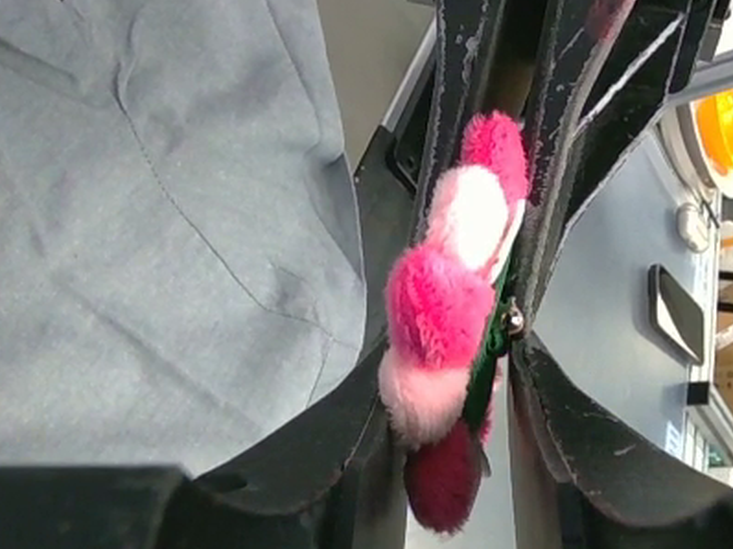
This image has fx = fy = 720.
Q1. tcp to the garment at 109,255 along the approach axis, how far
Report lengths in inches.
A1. 4.1 inches

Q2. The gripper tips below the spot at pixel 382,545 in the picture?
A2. no

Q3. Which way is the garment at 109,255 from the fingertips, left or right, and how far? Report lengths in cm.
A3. left: 14.2 centimetres

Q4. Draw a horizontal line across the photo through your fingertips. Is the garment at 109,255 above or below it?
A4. above

